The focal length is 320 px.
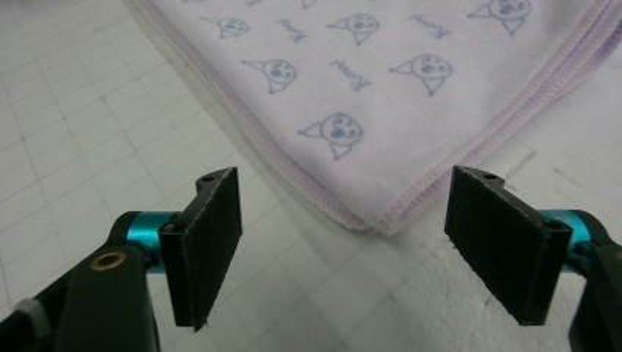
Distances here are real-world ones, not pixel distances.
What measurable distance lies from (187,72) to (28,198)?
0.353 feet

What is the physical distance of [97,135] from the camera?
0.177 meters

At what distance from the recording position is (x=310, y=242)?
129 millimetres

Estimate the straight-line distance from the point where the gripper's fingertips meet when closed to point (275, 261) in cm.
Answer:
3.9

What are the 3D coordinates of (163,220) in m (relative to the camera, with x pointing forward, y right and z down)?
(0.074, -0.034, 0.011)

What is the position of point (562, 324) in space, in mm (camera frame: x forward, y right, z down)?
(105, 83, 49)

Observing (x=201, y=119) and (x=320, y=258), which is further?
(x=201, y=119)

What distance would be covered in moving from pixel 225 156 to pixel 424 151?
96mm

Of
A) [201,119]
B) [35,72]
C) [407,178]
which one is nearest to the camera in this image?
[407,178]

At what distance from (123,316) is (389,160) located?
0.386 ft

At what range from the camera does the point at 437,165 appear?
138 mm

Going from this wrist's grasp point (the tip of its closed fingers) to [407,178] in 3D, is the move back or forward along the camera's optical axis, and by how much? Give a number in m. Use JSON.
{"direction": "forward", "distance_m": 0.025}

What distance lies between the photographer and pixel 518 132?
149 millimetres

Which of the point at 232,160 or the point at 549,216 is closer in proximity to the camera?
the point at 549,216

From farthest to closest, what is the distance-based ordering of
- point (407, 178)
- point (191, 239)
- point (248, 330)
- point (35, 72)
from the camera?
point (35, 72) → point (407, 178) → point (248, 330) → point (191, 239)

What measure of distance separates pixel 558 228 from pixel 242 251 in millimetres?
104

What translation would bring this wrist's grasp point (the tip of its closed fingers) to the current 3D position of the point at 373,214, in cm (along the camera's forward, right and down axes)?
(1.8, 1.7, 0.9)

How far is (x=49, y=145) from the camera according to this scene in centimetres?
17.7

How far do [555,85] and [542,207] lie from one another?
0.075 metres

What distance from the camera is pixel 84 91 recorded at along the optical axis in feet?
0.659

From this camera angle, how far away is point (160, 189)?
15.2 centimetres

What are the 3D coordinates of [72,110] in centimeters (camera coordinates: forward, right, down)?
(19.2, -14.4, -3.9)

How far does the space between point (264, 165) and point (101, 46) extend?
17.2 cm

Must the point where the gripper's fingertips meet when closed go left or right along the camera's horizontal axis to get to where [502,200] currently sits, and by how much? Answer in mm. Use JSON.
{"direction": "right", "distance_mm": 37}

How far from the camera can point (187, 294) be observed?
6.6 cm

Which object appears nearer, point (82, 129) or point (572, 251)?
point (572, 251)

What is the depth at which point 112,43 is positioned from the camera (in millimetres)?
229
